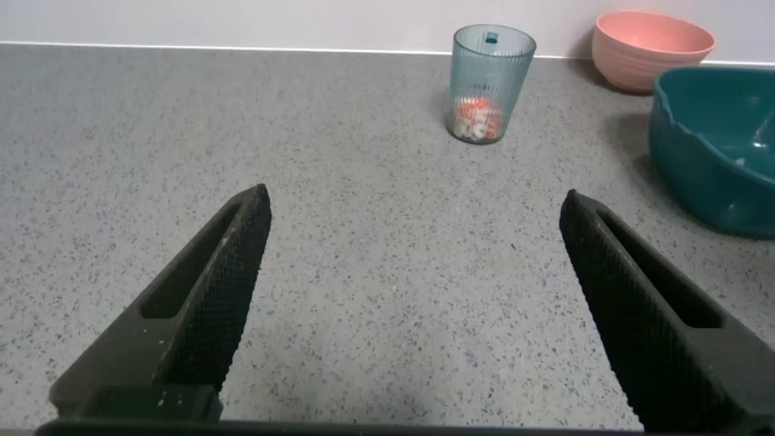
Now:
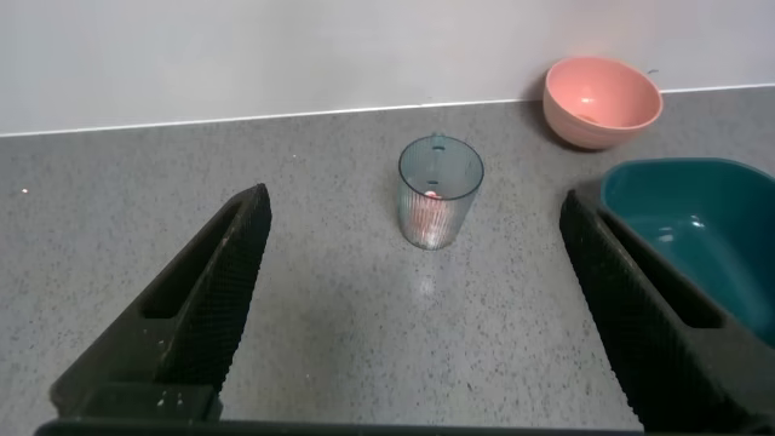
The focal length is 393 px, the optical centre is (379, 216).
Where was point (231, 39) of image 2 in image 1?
[310, 31]
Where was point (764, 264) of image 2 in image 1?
out of view
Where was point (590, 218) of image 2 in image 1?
on the gripper
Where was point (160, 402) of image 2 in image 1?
on the gripper
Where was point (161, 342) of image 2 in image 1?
on the gripper
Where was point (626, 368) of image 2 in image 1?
on the gripper
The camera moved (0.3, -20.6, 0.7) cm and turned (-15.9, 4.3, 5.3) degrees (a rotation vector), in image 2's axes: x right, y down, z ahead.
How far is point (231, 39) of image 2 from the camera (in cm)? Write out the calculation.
In image 1: (310, 31)
Lens distortion: small
With the camera's turn undone = (310, 31) rotated by (15.9, -4.3, -5.3) degrees = (235, -122)
Shift in y = -122 − 39 = -161 px
Pixels from centre = -122 − 216 = -338 px
Depth = (focal length × move down − pixels from centre × move ahead) ÷ shift = (393 × (-20.6) − (-338) × 0.7) ÷ (-161) = (-8095.8 − (-236.6)) ÷ (-161) = -7859.2 ÷ (-161) = 48.8 cm
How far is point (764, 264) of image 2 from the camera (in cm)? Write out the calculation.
In image 1: out of view, so can't triangulate
Estimated depth ≈ 41.1 cm
